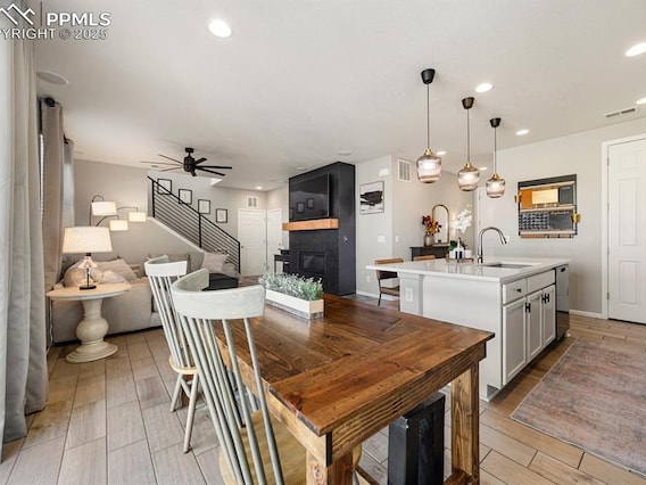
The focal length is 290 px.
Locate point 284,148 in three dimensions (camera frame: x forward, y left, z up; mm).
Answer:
(4891, 643, 1600)

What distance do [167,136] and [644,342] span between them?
652 centimetres

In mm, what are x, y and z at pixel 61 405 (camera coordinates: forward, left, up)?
(2094, 1854, -1161)

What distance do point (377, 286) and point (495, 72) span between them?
3705 millimetres

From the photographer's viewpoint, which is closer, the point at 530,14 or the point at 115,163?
the point at 530,14

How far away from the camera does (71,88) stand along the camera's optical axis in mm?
2975

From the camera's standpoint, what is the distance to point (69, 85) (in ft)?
9.62

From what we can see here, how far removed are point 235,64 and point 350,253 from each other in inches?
159

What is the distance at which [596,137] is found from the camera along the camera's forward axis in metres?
3.89

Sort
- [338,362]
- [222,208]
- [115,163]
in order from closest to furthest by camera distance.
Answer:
[338,362] < [115,163] < [222,208]

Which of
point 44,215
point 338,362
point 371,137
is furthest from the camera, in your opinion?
point 371,137

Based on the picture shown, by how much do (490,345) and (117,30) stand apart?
3.53 metres

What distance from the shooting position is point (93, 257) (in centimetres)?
516

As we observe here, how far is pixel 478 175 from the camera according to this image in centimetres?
309

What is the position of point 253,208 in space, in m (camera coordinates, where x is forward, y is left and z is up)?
(9.31, 2.25, 1.08)

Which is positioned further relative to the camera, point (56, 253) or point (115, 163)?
point (115, 163)

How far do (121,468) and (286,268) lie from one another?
20.7ft

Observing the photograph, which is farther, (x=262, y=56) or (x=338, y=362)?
(x=262, y=56)

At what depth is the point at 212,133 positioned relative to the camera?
422cm

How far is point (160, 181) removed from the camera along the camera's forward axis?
307 inches

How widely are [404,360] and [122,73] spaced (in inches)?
132

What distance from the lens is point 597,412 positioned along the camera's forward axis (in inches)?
72.5

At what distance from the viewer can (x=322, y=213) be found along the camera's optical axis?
19.8 ft
